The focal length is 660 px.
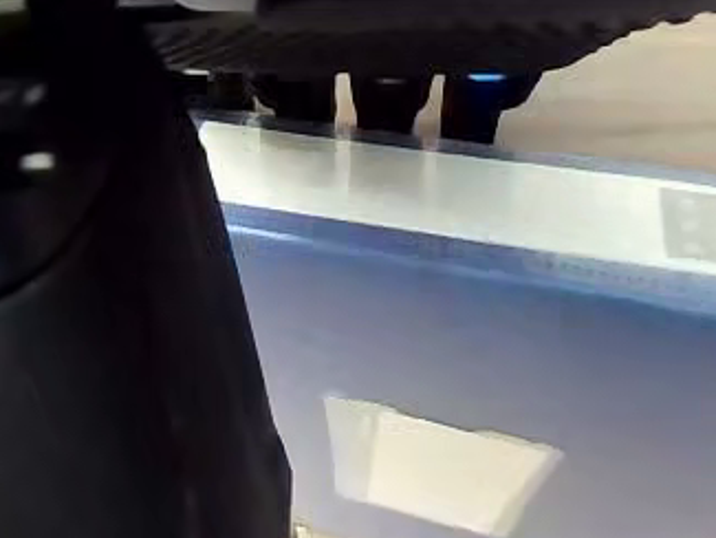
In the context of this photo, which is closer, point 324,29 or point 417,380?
point 324,29

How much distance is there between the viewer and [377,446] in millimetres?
183

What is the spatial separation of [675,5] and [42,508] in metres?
0.07

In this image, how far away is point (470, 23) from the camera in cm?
6.2

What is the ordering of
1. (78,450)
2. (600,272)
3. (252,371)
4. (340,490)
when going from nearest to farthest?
(78,450)
(252,371)
(600,272)
(340,490)

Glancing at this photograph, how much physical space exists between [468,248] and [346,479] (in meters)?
0.12

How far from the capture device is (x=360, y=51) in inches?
3.15

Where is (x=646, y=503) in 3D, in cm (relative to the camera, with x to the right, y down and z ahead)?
(7.1, 5.8, 17.6)

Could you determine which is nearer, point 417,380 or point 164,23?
point 164,23

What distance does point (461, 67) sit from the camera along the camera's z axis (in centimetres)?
8.7

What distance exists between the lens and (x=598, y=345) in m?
0.12

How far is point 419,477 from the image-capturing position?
7.70 inches

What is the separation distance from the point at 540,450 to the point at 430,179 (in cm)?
7.6

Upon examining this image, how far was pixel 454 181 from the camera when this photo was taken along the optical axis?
4.87 inches

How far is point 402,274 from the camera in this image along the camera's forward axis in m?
0.12

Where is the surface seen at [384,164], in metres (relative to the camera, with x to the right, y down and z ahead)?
(0.005, -0.020, 0.126)

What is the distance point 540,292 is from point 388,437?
0.253 feet

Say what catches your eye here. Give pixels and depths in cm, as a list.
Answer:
- folder (631,358): 12.6 cm
